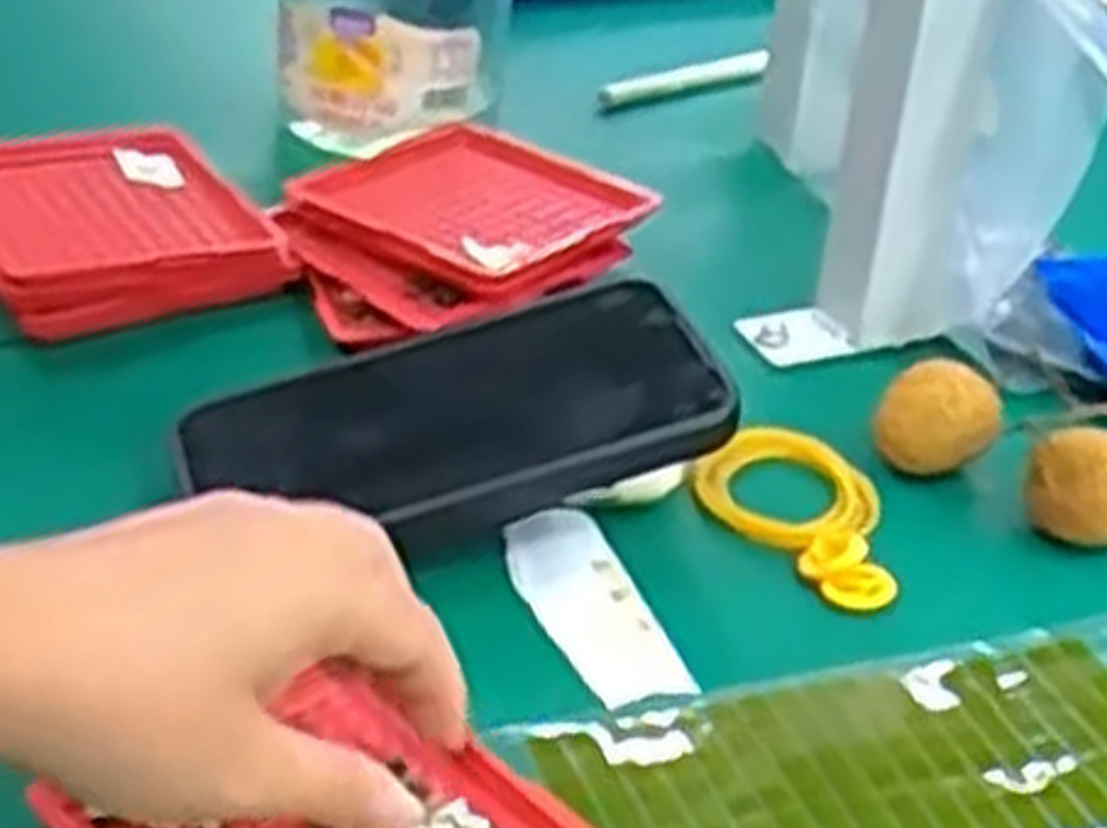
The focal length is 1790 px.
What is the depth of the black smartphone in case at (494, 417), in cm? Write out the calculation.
Edges: (184, 488), (698, 331)
Real size ≈ 15.9 cm
Size in the image = √((698 - 184)² + (488 - 331)²) = 537 px
Depth = focal length × real size / size in the image = 1790 × 15.9 / 537 = 53.0 cm
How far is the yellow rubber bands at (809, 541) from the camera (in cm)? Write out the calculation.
Edges: (701, 458), (896, 601)
Real size ≈ 7.2 cm
Size in the image = √((896 - 701)² + (601 - 458)²) = 242 px
Depth = focal length × real size / size in the image = 1790 × 7.2 / 242 = 53.3 cm
